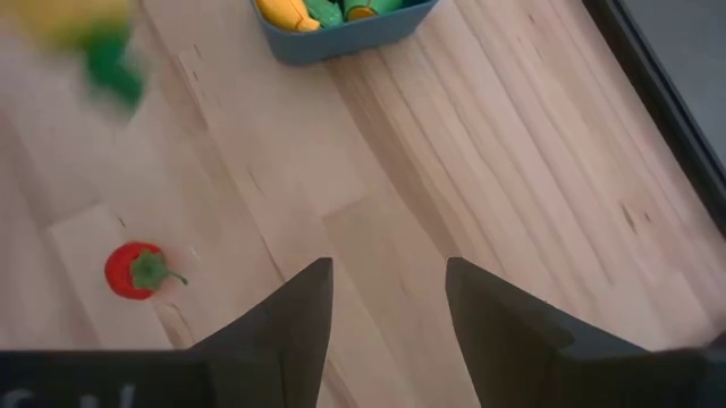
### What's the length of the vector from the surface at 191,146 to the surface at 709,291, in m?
0.491 metres

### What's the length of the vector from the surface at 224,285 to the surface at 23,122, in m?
0.194 metres

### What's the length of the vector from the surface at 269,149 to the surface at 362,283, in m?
0.133 metres

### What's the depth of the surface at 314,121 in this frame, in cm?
31.0 centimetres

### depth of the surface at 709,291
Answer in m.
0.349 metres

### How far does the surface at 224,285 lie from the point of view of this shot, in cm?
27.9 centimetres

